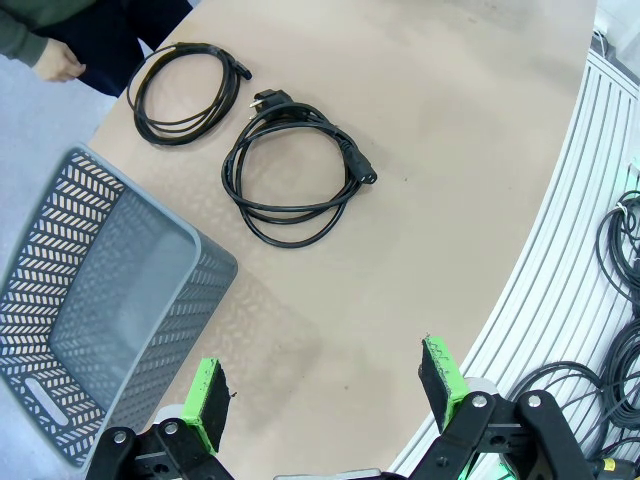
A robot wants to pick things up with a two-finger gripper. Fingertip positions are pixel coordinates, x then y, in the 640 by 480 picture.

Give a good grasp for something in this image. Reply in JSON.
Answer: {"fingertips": [[198, 102], [231, 131]]}

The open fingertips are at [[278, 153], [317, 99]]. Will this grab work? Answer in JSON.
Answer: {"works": true}

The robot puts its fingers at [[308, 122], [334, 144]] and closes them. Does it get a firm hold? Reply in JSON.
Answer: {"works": false, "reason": "too_narrow"}

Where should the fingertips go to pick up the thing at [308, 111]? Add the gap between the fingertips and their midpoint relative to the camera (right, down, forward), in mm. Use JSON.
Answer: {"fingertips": [[300, 143], [331, 118]], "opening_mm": 50, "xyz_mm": [4, -139, 418]}

